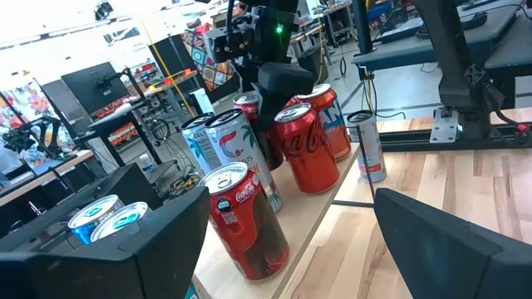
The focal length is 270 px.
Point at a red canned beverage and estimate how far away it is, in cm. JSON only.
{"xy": [243, 218], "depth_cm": 25.6}
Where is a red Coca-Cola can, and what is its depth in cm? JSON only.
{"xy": [300, 133], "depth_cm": 35.0}
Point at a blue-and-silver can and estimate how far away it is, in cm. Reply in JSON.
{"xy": [98, 211], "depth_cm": 28.1}
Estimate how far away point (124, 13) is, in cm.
484.0
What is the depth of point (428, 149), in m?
0.629
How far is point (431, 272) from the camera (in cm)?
7.5
